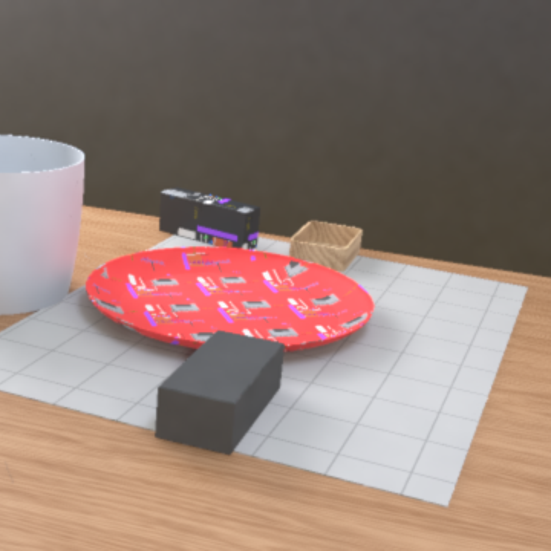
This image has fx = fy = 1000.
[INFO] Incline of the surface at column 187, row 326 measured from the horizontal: 0°
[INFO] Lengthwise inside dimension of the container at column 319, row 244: 0.071 m
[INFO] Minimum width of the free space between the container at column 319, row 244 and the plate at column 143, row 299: 0.032 m
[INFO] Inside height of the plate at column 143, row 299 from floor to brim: 0.014 m
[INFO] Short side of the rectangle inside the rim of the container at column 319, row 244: 0.046 m
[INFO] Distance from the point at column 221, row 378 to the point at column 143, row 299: 0.204 m
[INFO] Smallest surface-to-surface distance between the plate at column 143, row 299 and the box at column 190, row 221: 0.041 m
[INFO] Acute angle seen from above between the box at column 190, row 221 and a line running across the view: 31°
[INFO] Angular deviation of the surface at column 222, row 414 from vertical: 0°
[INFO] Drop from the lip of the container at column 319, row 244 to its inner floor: 0.018 m
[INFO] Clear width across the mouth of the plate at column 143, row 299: 0.206 m
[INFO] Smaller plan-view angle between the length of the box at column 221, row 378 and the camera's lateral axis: 73°
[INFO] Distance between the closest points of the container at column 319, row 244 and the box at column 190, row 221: 0.035 m
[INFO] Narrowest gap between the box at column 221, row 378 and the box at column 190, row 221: 0.260 m
